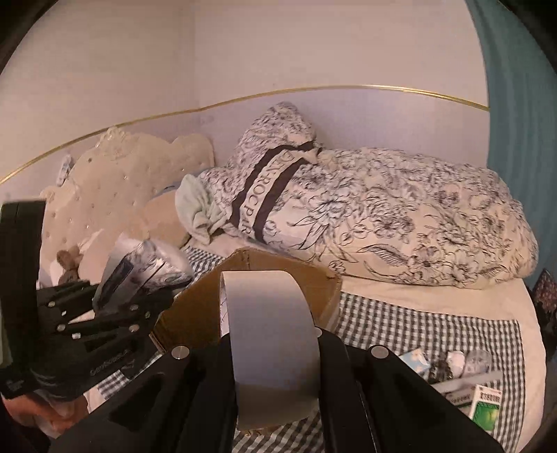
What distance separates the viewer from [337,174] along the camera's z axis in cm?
63.7

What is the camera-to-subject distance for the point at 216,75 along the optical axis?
1304 mm

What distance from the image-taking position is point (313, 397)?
0.070 m

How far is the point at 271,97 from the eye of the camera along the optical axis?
1.197 m

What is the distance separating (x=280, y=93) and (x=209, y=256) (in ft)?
3.618

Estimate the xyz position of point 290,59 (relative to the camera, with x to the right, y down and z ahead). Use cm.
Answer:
(7.7, -107.2, 100.1)

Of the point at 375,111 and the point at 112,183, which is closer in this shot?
the point at 375,111

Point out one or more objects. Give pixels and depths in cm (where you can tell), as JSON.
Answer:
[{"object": "checked cloth", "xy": [418, 331], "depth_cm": 35.8}, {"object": "pouch", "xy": [146, 261], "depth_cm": 17.2}, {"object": "grey tape roll", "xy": [272, 331], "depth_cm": 7.9}, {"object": "green medicine box", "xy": [486, 408]}]

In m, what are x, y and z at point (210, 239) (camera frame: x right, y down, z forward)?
(-0.261, 0.020, 0.806)

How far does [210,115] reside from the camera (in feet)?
4.990

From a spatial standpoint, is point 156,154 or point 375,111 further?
point 156,154

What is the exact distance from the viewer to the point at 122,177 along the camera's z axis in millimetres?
1064

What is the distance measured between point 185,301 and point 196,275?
0.272m

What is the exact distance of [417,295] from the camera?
448mm

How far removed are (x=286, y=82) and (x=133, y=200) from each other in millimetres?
1224

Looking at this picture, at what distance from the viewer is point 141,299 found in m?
0.142

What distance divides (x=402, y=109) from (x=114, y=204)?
173.3cm

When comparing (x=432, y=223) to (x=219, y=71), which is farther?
(x=219, y=71)
